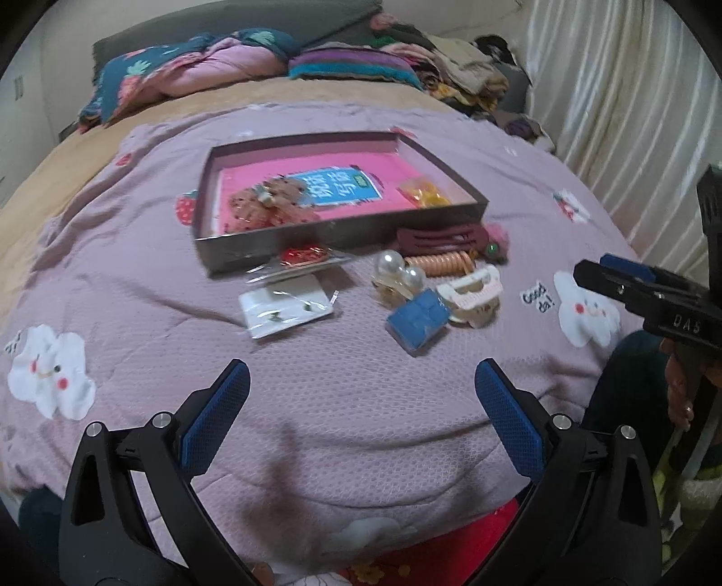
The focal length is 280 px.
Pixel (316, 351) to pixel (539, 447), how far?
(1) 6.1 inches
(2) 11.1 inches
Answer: 1
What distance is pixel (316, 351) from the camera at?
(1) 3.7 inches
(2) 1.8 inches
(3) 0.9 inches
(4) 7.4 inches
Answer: 4
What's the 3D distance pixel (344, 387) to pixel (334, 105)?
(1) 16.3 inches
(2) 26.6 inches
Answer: 2
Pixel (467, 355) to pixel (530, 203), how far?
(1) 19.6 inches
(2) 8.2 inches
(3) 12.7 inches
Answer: 3
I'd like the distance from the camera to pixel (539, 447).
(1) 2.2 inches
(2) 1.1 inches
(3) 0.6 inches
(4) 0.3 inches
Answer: 1
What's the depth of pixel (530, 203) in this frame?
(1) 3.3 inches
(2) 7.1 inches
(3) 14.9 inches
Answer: 3
